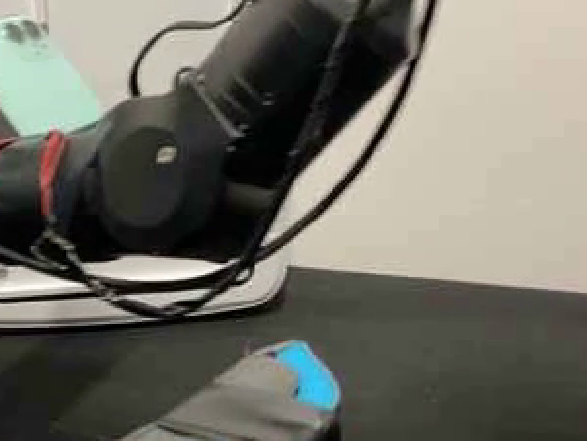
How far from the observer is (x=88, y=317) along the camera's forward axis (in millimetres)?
656

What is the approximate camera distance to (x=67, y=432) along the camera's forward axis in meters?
0.500

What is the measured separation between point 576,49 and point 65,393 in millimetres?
483

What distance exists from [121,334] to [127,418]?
137 mm

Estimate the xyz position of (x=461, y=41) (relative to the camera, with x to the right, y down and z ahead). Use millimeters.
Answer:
(134, -144, 756)

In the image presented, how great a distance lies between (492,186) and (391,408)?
0.953ft

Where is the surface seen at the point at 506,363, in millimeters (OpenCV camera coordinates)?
(145, 100, 628)

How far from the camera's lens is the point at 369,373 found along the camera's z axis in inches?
23.63

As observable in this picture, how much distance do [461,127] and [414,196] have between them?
0.068 m

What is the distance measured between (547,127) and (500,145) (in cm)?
3.7

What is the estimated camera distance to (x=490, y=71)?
758 mm

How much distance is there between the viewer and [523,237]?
78.5 cm

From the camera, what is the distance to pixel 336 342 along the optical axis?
65.0cm

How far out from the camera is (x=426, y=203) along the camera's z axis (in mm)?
791

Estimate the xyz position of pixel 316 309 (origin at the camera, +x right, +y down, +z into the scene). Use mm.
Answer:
(19, 72, 715)

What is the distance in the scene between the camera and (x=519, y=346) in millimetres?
660

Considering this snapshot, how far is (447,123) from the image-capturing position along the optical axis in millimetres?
773

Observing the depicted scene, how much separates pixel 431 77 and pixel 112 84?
0.921 feet
